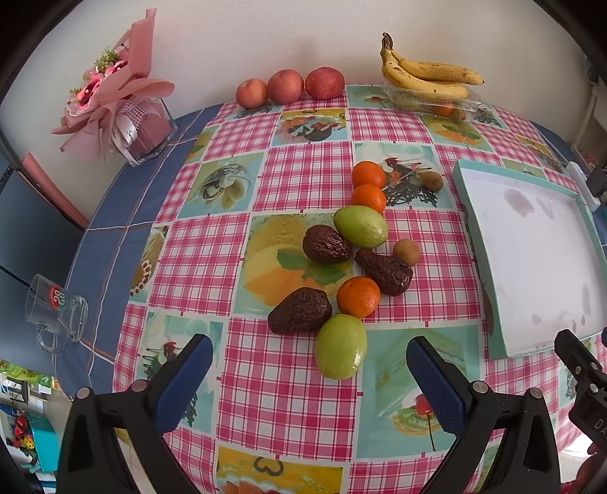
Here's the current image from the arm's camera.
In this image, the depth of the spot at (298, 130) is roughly 326mm.
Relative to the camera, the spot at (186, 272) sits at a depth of 249mm.
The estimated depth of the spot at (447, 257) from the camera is 209mm.
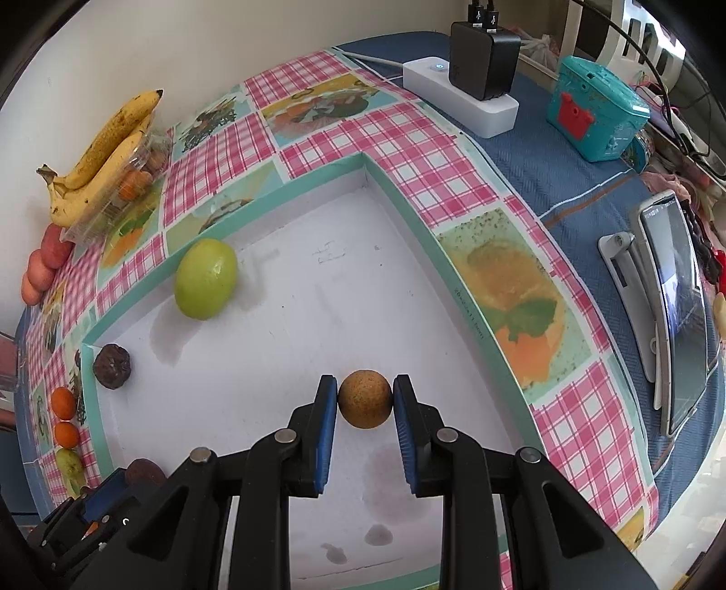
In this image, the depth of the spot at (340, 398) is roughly 121mm.
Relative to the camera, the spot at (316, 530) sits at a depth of 123mm.
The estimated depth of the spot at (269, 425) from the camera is 144mm.
